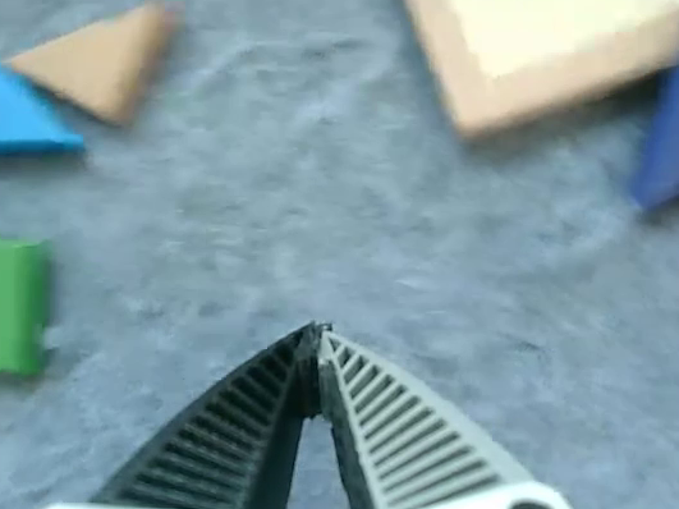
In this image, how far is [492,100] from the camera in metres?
0.128

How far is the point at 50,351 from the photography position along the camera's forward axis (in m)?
0.155

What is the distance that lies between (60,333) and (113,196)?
39mm

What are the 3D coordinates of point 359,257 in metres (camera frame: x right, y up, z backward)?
(0.005, -0.001, -0.140)

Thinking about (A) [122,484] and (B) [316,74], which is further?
(B) [316,74]

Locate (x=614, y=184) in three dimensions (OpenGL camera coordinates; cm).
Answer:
(6.2, 1.6, -12.9)

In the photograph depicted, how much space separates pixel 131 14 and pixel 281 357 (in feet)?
0.313

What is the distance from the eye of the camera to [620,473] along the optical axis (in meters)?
0.124

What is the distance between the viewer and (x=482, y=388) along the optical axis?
13.1 cm

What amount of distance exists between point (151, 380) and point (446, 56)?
10.7cm

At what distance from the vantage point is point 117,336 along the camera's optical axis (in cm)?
15.1

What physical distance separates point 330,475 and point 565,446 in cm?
5.4

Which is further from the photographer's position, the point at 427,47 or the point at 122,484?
the point at 427,47

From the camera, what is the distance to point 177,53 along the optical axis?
15.3cm

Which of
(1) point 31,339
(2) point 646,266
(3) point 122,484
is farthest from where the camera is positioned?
(1) point 31,339

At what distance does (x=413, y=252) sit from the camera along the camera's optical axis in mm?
137

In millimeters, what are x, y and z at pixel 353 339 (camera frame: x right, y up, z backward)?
(3, -20, -139)

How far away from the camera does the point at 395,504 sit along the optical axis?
77 mm

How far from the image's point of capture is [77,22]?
160 mm

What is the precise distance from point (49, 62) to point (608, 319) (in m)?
0.150

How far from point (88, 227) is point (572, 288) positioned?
12.3 centimetres

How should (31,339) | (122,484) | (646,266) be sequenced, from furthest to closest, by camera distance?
(31,339)
(646,266)
(122,484)

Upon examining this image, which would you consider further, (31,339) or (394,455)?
(31,339)
